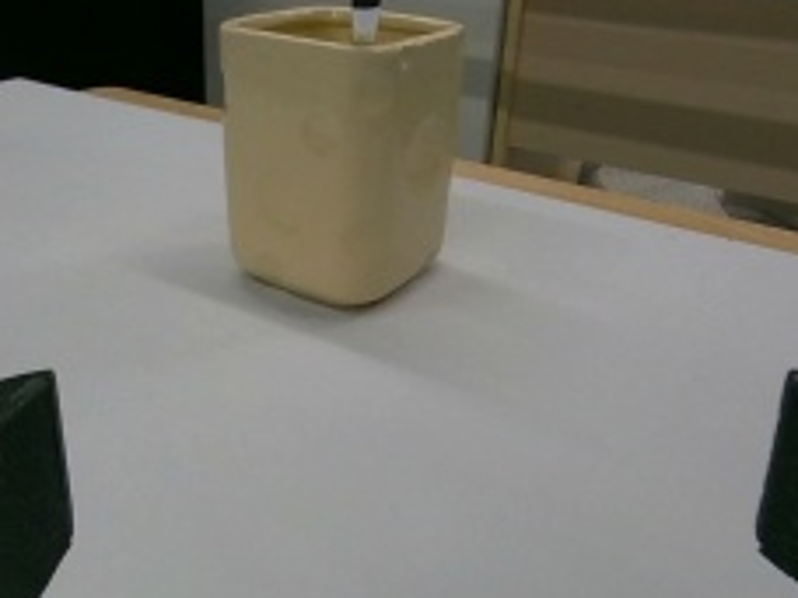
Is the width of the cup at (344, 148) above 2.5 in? yes
